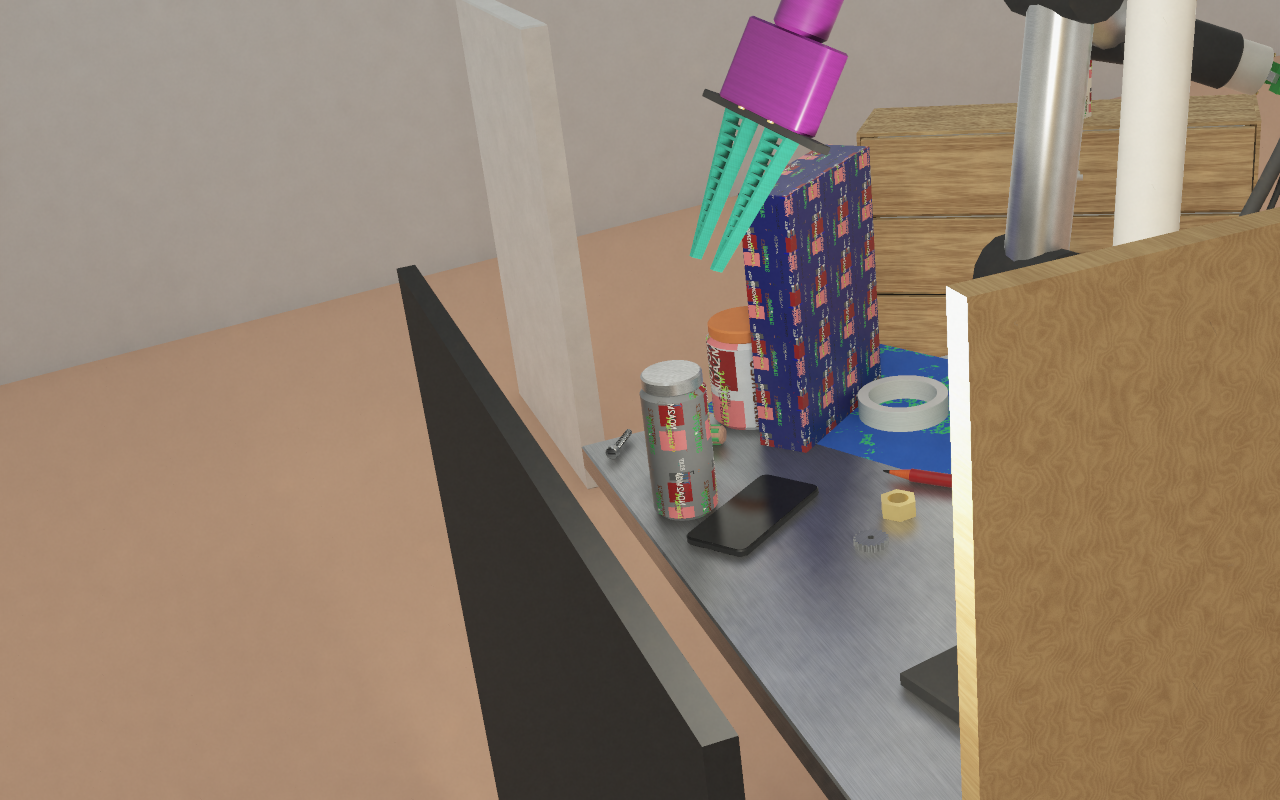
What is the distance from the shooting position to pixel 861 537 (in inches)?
54.28

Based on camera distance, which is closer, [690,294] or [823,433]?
[823,433]

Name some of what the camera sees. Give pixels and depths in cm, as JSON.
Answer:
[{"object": "phone", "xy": [752, 515], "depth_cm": 144.1}]

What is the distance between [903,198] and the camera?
277.8 cm

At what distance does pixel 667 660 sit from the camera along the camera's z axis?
806mm

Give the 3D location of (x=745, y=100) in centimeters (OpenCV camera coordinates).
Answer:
(7.5, -21.2, 102.8)

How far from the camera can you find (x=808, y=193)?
58.68 inches

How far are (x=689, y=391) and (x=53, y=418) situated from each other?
317.0 centimetres

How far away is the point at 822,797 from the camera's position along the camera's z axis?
7.398ft

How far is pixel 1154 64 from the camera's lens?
123.6 cm

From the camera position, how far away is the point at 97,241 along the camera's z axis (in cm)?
437.4

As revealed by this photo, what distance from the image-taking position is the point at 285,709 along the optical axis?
2642 millimetres

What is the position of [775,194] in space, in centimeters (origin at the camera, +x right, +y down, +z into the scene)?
(13.7, -20.7, 146.4)

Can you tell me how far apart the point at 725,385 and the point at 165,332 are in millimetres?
3337

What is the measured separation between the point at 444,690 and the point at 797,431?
1.29 meters

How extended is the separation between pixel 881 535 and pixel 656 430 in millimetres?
239

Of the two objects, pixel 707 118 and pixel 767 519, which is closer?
pixel 767 519

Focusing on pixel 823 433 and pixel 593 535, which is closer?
pixel 593 535
